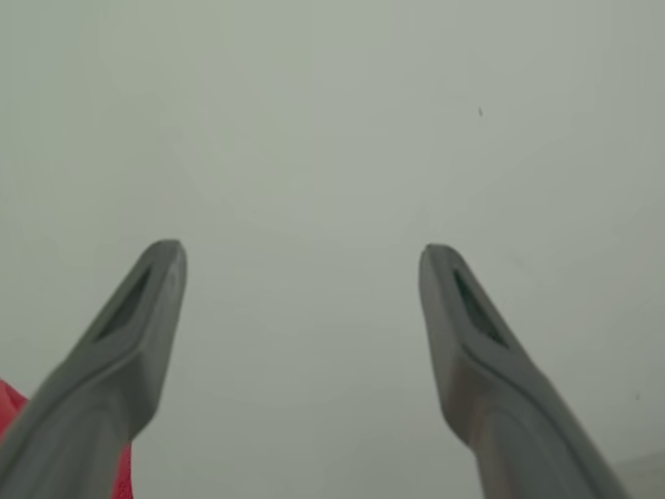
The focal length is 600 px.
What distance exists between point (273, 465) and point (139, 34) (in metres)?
0.551

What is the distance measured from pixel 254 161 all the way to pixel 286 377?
0.267m

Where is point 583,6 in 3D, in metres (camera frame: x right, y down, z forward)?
(0.250, -0.244, 0.594)

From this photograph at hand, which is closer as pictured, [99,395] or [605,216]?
[99,395]

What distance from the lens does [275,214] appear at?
0.686 meters

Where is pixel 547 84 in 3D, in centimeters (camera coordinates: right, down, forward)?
(21.9, -17.1, 61.7)

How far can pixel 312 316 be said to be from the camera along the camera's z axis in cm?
71.2

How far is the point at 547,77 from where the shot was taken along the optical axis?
2.018 feet

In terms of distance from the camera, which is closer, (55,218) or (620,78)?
(620,78)

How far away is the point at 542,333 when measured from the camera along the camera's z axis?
68.4 centimetres

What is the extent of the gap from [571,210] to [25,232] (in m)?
0.648

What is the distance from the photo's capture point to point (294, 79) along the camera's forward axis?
0.646 metres

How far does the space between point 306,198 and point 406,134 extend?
0.133 meters

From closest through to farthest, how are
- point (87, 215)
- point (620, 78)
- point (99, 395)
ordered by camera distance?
point (99, 395)
point (620, 78)
point (87, 215)

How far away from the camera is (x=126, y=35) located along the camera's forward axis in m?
0.654

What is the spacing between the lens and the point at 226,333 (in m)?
0.730

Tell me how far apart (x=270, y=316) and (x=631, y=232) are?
0.414 m

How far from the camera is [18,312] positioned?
75.6cm

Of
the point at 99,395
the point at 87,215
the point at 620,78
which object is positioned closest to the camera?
the point at 99,395

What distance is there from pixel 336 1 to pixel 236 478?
0.599m

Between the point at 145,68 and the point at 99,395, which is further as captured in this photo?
the point at 145,68

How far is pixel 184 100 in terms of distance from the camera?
0.665m

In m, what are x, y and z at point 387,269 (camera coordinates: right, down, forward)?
(0.059, 0.022, 0.687)
